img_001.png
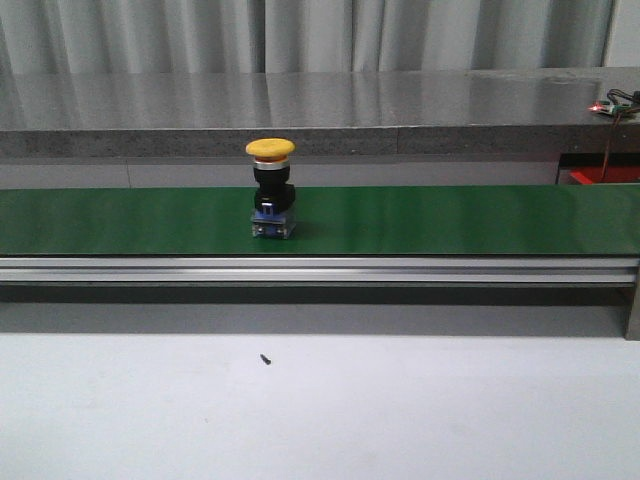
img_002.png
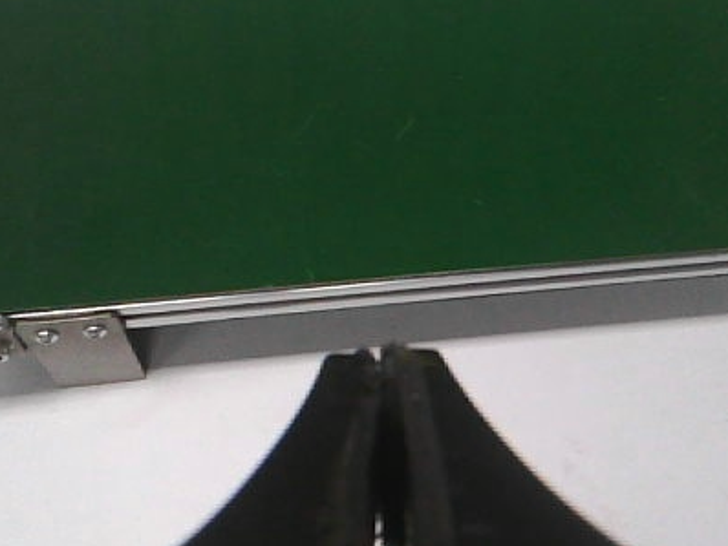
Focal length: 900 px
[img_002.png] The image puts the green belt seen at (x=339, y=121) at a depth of 33.9cm.
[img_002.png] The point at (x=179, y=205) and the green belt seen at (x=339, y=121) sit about 6.8cm from each other.
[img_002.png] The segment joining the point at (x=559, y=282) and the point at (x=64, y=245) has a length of 17.5cm.
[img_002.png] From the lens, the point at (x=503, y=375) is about 37.7cm away.
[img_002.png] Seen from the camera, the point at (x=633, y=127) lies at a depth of 34.5cm.
